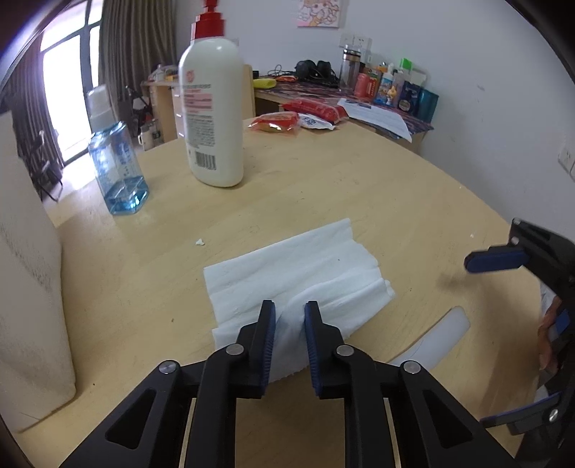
Relative to the camera, the spot at pixel (179, 172) is deeper than the spot at pixel (260, 411) by 12.9cm.
Of the spot at pixel (404, 155) and the spot at pixel (188, 316), the more remote from the camera is the spot at pixel (404, 155).
The vector from the spot at pixel (179, 172) to the spot at pixel (454, 266) has a length of 30.4cm.
The spot at pixel (244, 360) sits 7.4cm from the camera.
The distance between the lens and the spot at pixel (431, 125) is 64.3cm.
